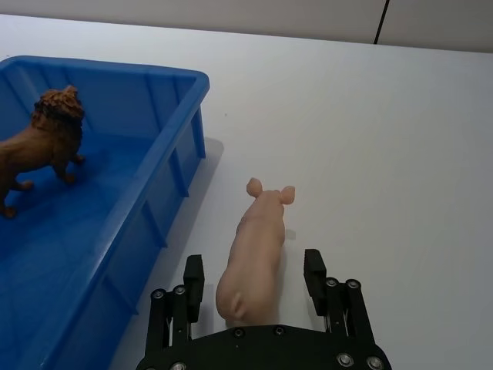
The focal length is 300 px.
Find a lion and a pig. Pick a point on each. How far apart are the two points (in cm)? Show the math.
Lion: pixel (46, 142), depth ≈ 21.7 cm
Pig: pixel (258, 232), depth ≈ 16.4 cm
Gap in the image plane ≈ 16.0 cm
Depth gap = 21.7 - 16.4 = 5.3 cm
Distance = √(gap in the image plane² + depth gap²) = √(16.0² + 5.3²) = 16.9 cm
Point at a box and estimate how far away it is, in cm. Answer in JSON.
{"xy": [166, 200], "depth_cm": 20.3}
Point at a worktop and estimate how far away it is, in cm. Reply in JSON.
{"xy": [370, 139], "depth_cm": 29.4}
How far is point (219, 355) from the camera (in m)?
0.102
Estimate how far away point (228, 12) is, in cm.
45.6
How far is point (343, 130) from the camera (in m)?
0.303
